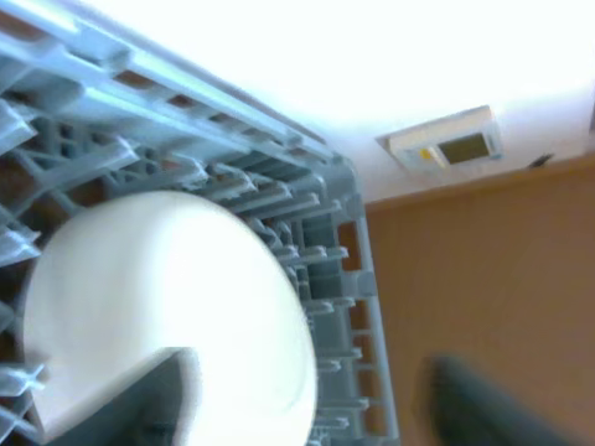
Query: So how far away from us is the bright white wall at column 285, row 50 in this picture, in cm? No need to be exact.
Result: 34
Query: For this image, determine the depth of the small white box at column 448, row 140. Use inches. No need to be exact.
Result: 20
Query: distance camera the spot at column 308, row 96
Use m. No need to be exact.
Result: 0.41
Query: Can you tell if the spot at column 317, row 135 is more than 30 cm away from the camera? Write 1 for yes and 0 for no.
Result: 1
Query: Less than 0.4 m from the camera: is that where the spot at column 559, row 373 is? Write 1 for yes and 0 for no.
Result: 0
